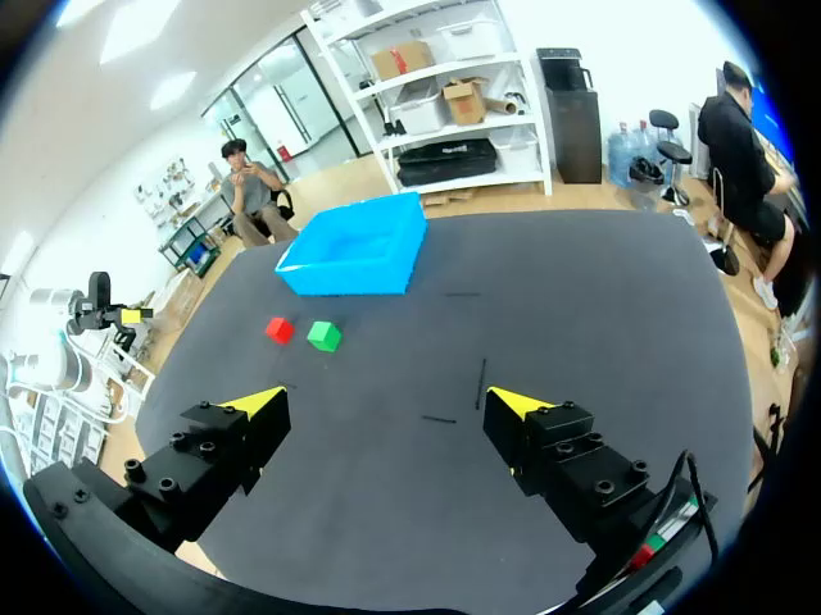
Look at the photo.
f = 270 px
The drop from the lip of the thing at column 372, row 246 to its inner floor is 7.0cm.
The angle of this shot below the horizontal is 47°.
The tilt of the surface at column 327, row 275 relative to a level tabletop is 88°.
